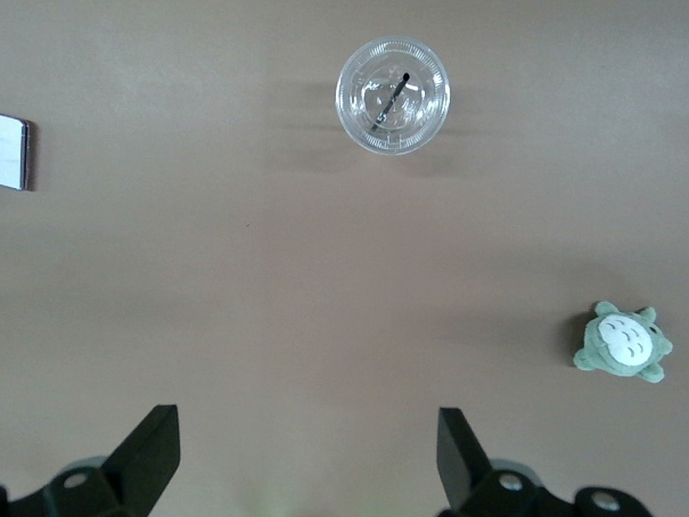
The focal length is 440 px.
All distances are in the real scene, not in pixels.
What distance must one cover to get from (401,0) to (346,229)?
269 millimetres

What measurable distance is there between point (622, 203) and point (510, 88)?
0.656 feet

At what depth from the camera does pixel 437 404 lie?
617mm

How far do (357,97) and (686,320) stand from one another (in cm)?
52.5

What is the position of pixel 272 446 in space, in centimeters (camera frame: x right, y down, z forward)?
(-10.5, 27.6, 64.3)

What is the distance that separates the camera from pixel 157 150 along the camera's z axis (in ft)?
1.775

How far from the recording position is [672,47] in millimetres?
495

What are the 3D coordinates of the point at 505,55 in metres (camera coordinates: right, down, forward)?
(0.184, -0.233, 0.503)

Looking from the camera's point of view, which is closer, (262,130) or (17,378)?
(262,130)

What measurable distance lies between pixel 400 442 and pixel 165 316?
0.376 m

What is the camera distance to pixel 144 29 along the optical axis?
50.7cm

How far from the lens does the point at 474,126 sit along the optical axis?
20.60 inches

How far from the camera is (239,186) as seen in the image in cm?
54.9

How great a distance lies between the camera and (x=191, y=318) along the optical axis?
59.6 centimetres

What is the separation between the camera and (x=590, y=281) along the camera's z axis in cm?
56.6

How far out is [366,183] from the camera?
1.785 feet

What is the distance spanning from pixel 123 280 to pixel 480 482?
578 millimetres

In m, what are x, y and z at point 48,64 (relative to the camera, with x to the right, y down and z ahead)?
(-0.354, -0.232, 0.519)

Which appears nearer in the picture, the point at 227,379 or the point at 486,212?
the point at 486,212

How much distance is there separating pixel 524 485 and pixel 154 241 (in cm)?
55.5

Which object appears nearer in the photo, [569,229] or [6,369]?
[569,229]
